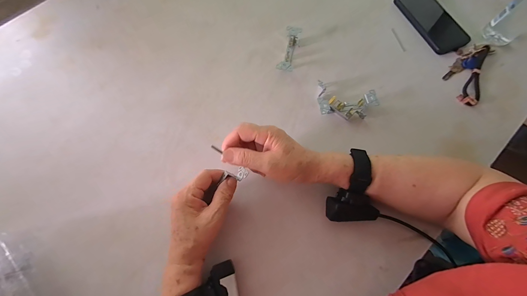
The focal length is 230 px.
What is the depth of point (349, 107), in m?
0.41
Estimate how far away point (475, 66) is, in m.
0.43
